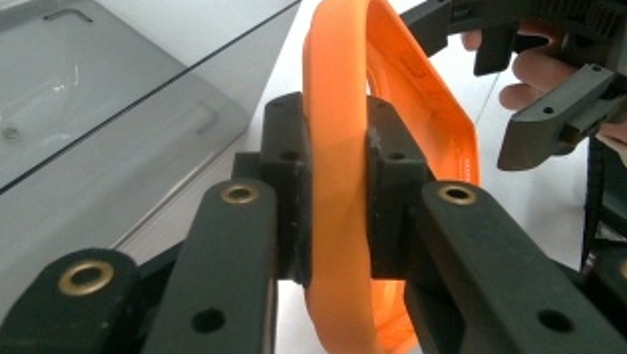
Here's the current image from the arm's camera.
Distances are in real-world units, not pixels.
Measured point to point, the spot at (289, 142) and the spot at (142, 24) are 24.7 cm apart.
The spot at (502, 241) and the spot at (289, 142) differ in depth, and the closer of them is the spot at (502, 241).
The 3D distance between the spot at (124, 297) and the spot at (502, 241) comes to 5.4 cm.
